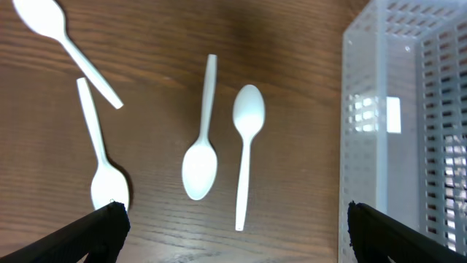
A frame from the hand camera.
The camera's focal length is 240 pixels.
Where's the white plastic spoon near (41, 14) relative to you, gripper frame, all three ways? Measure in inches. A rough figure will do. Use signs: + is left and up and forward.
Answer:
+9, +3, +9
Which side of the fingers is the white container near (404, 113) on, and how far over? Measure in inches. A rough figure will do. Use signs: + is left.
Answer:
-9
What forward advance puts the fingertips level with the white container near (404, 113)? Measure in inches. A rough figure will do.
Answer:
8
